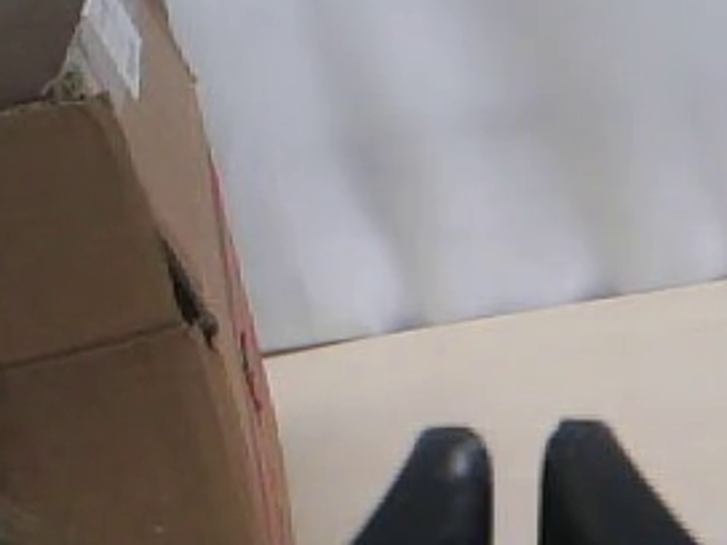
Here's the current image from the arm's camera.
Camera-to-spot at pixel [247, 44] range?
The depth is 66.5 cm.
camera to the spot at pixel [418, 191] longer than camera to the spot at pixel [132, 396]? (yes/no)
Yes.
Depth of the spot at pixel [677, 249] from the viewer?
It's about 68.9 cm away.
